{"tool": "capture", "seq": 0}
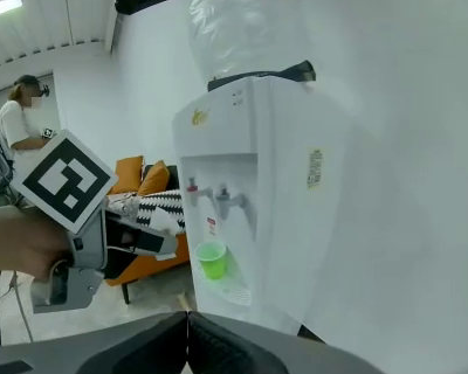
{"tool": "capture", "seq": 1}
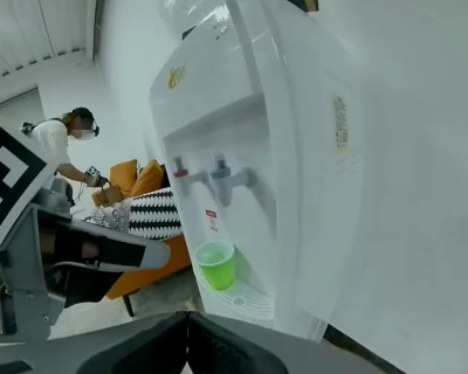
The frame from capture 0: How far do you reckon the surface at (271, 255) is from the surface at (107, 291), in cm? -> Approx. 110.7 centimeters.
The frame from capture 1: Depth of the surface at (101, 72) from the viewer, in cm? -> Approx. 214.1 centimeters.
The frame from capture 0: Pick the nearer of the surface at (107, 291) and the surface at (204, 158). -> The surface at (204, 158).
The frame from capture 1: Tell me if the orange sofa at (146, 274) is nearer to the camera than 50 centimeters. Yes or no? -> No.
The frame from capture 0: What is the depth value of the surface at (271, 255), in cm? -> Approx. 27.2 centimeters.
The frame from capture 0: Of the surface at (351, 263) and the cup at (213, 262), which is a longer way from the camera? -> The surface at (351, 263).
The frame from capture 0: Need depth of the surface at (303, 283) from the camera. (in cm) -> Approx. 40.3 centimeters.
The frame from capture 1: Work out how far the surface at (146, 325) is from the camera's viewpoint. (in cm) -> Approx. 6.6 centimeters.
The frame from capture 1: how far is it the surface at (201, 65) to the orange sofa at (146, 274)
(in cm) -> Approx. 81.3 centimeters.
